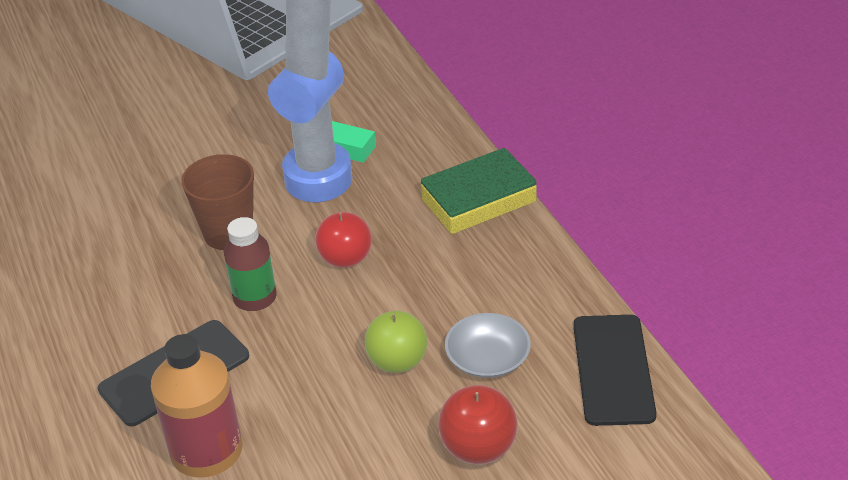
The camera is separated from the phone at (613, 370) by 1.31 metres.
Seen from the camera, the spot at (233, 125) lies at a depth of 1.65 metres.
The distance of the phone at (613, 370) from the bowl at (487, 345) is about 0.13 metres.
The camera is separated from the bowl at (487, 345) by 1.35 metres.
